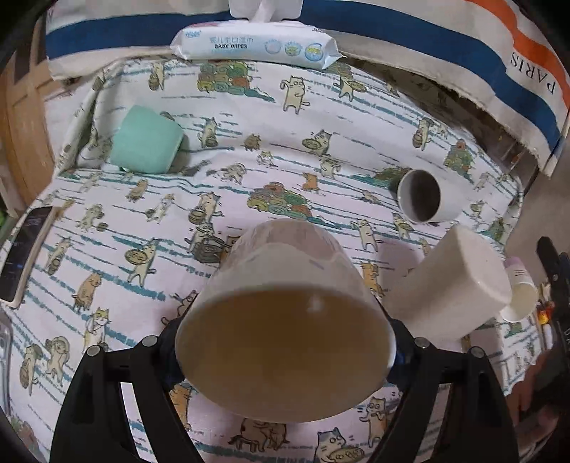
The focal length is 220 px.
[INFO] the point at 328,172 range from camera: 13 inches
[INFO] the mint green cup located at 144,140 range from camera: 9 inches
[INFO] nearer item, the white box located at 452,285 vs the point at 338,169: the white box located at 452,285
